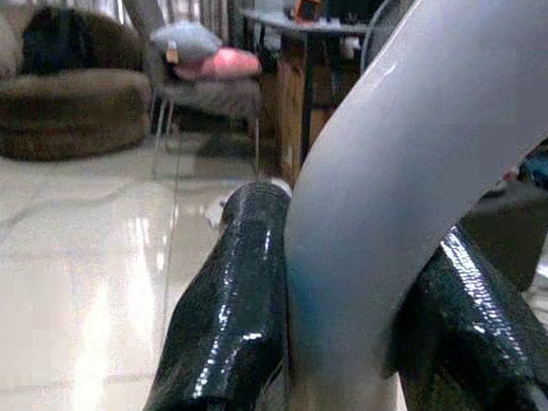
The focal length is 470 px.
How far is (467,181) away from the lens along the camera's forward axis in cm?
5.9

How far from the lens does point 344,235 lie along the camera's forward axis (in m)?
0.063

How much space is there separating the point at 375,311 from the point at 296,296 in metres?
0.012

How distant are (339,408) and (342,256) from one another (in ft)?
0.095

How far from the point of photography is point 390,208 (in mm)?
60

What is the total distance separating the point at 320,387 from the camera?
7.6 centimetres

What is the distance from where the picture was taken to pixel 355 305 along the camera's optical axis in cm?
6.6

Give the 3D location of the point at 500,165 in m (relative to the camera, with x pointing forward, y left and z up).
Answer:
(0.060, -0.030, 0.005)

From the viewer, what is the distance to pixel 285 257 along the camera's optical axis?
72mm

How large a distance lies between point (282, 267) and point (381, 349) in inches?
0.77

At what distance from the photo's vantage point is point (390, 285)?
6.5 centimetres

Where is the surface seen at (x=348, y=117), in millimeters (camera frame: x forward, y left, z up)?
(63, -10, 12)

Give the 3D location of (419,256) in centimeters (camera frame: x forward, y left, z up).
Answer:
(6.3, -2.0, -0.7)

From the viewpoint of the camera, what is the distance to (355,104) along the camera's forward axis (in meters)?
0.063

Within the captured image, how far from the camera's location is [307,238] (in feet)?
0.219

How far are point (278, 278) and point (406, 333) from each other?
0.067 feet
